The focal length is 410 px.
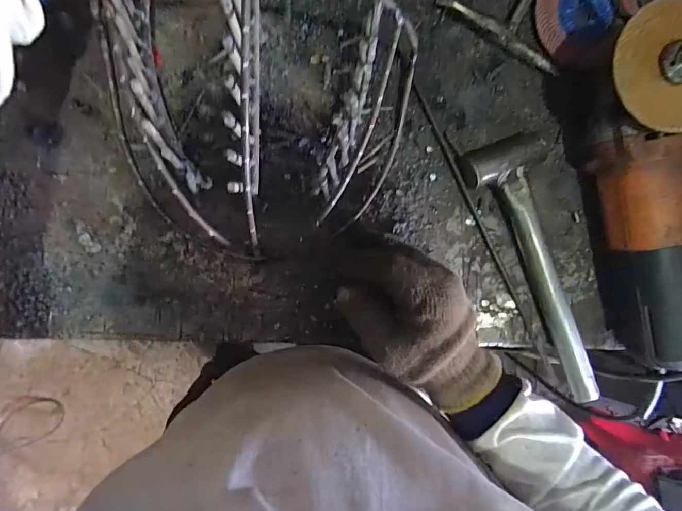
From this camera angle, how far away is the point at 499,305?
375 mm

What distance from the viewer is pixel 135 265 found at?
13.47 inches

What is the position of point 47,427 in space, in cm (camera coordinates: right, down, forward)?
(-85.7, 50.5, 120.6)

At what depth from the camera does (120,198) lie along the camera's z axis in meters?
0.34

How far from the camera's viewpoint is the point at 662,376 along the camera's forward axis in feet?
1.17

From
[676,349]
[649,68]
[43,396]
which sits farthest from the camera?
[43,396]

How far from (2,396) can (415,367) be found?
1407 millimetres

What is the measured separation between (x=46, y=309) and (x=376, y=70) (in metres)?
0.34

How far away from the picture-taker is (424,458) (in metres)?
0.25

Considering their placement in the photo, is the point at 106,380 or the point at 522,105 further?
the point at 106,380

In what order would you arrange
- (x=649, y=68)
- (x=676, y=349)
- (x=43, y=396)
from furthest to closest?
(x=43, y=396)
(x=676, y=349)
(x=649, y=68)

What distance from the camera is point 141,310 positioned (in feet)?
1.12

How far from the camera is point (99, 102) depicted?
33.7cm

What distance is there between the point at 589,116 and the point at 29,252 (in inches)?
18.55

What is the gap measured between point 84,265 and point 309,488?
25.2 cm

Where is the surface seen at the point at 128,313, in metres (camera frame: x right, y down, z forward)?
(-0.174, 0.048, 0.339)

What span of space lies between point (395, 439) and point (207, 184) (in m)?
0.23

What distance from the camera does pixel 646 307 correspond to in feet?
1.09

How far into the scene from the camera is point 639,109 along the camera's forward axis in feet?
0.94

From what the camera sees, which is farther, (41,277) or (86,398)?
(86,398)

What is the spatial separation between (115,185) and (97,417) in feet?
3.87

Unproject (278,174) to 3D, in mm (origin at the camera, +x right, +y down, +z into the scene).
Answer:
(-53, -69, 354)

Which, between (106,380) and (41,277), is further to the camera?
(106,380)
